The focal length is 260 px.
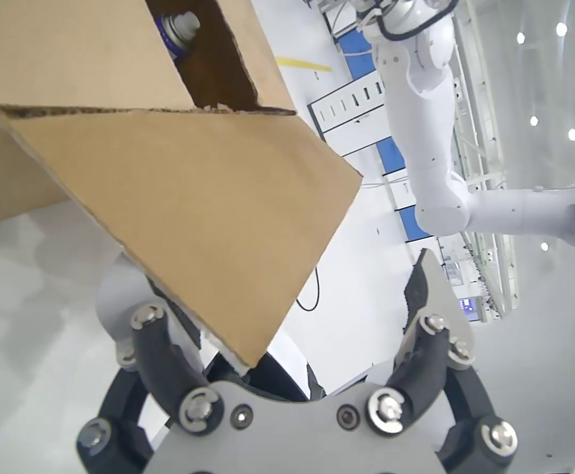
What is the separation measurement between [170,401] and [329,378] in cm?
229.8

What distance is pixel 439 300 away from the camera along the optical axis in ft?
0.292

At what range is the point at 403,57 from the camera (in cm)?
32.5

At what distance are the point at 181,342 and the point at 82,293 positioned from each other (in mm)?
203

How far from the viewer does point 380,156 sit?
5.382m

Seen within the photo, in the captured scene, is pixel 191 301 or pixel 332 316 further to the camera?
pixel 332 316

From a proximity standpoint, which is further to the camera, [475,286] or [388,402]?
[475,286]

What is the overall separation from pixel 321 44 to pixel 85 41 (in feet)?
16.081

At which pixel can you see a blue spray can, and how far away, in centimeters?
(179, 34), 24.8 centimeters

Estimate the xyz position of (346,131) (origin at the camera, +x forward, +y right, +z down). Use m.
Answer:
(2.968, 0.696, -1.246)

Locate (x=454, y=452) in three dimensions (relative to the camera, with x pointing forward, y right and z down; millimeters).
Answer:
(62, 45, 58)

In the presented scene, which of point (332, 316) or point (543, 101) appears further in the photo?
point (543, 101)

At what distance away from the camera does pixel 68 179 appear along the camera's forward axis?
90 mm

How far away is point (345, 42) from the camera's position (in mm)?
4647

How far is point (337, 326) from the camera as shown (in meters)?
2.384

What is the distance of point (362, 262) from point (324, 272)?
116.0 centimetres

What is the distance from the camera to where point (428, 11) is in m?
0.293

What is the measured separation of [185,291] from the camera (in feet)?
0.299
